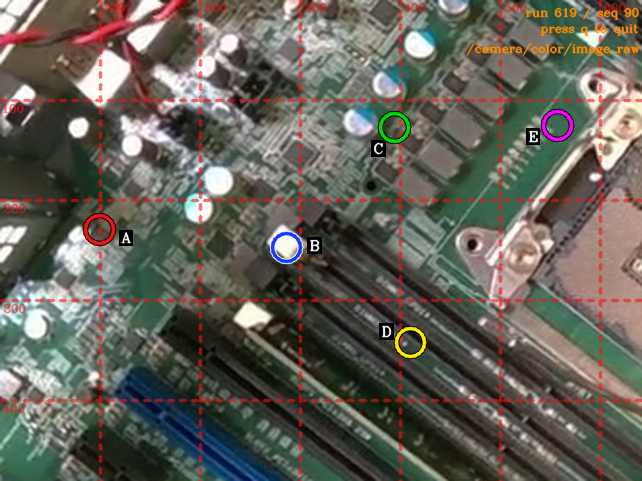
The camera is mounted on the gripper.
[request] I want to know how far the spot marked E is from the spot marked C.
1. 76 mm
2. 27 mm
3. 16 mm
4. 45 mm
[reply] 4.
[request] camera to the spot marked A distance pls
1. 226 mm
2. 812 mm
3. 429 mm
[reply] 1.
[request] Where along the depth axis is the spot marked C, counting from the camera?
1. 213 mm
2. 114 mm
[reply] 1.
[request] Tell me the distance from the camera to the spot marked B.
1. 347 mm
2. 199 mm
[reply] 2.
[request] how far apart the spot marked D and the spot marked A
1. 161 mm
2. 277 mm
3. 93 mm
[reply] 3.
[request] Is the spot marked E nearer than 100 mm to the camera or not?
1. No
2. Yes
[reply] 1.
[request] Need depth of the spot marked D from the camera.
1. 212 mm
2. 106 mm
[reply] 1.
